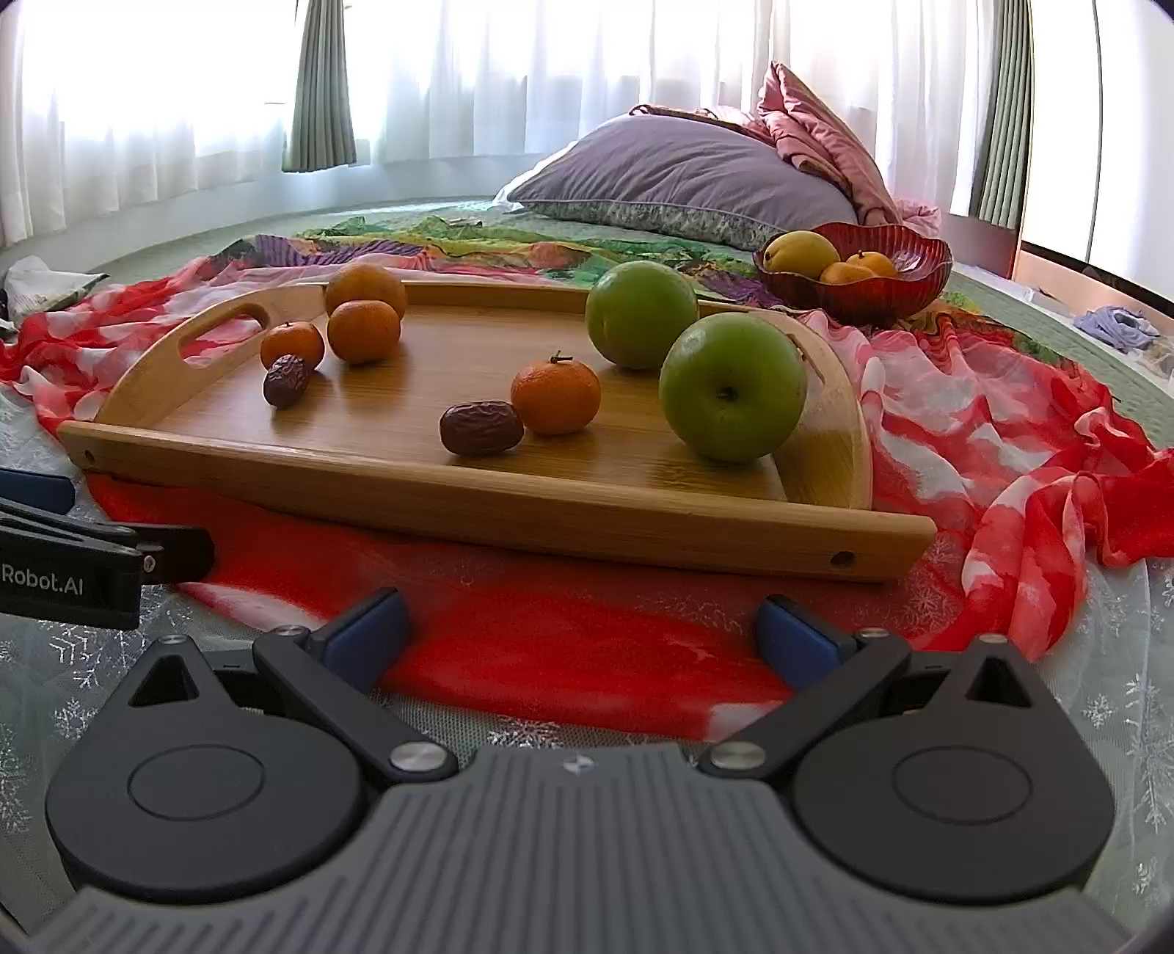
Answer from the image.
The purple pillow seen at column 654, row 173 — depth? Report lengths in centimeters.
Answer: That's 87 cm.
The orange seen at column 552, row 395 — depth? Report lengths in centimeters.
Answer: That's 21 cm.
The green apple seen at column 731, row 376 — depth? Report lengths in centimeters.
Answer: That's 18 cm.
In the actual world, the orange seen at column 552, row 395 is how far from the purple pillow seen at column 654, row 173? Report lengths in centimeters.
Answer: ~84 cm
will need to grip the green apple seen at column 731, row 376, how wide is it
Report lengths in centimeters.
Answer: 5 cm or so.
